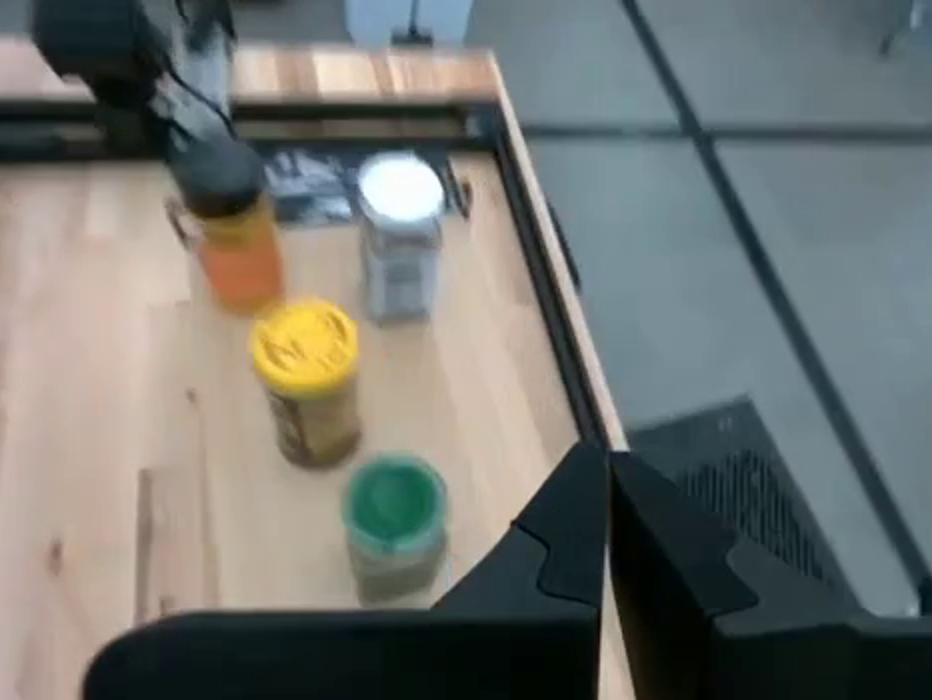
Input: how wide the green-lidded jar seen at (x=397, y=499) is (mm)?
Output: 40 mm.
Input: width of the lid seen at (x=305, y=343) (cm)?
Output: 4.6 cm.
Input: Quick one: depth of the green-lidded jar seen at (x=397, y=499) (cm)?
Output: 27.6 cm.
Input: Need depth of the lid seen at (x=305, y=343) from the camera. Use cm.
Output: 30.1 cm.
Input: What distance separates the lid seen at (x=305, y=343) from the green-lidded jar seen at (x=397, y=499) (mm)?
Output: 87 mm.
